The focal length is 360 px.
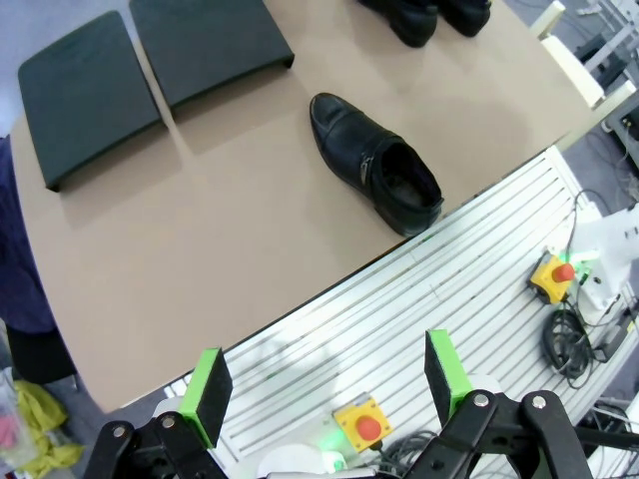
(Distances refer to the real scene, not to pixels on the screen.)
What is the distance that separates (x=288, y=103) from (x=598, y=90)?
47.95 inches

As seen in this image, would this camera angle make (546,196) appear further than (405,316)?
Yes

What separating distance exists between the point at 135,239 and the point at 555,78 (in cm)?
95.8

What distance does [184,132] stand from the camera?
0.542m

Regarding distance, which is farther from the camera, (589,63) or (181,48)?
(589,63)

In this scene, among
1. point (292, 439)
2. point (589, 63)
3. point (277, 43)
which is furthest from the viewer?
point (589, 63)

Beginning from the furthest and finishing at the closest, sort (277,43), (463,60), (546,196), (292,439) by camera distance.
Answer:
(546,196), (463,60), (292,439), (277,43)

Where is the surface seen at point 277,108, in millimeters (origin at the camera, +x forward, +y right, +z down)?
(569, -76, -229)

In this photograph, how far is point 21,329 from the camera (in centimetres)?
78.8

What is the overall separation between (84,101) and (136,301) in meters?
0.323

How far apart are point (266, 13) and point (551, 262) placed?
73.2 cm

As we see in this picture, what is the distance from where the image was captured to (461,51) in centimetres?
65.4

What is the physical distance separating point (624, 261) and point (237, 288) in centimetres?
77.6

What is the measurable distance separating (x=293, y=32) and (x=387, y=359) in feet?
2.119

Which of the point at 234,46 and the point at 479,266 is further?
the point at 479,266

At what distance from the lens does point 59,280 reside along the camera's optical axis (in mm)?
466

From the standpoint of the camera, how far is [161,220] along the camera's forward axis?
508 millimetres

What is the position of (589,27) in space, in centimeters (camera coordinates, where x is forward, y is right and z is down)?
(205.1, 228.1, -186.9)

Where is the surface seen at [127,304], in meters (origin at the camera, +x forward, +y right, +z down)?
(0.476, -0.289, 0.087)

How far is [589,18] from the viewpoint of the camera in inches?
82.46

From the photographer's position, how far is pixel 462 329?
66.7 centimetres

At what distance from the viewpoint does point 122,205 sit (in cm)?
50.5

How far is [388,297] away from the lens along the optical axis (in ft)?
2.179
